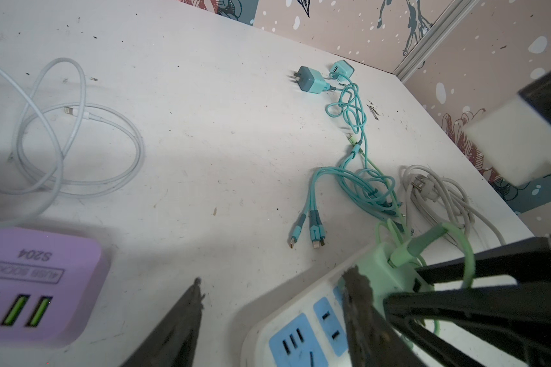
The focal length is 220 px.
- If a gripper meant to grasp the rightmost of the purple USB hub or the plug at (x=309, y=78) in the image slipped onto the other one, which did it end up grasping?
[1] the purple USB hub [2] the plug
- [1] the purple USB hub
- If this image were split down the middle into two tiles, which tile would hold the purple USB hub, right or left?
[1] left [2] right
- [1] left
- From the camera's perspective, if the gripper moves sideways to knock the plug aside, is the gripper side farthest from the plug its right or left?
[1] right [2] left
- [2] left
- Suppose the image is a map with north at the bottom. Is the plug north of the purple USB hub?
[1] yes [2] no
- [2] no
